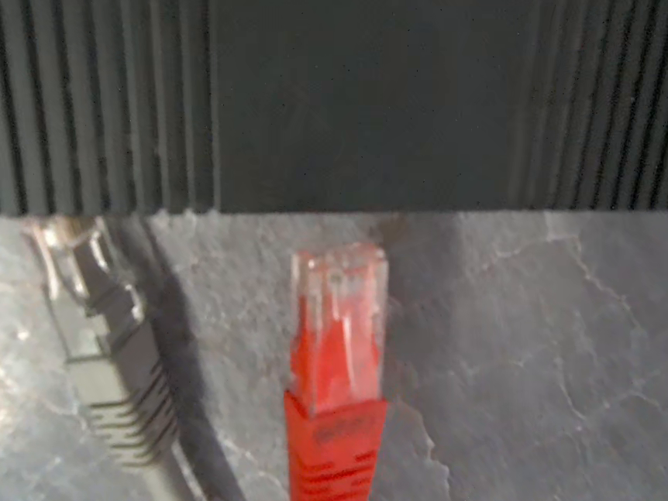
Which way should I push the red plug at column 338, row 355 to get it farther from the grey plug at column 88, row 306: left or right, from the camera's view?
right
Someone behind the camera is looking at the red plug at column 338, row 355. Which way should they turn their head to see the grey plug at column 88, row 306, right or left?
left
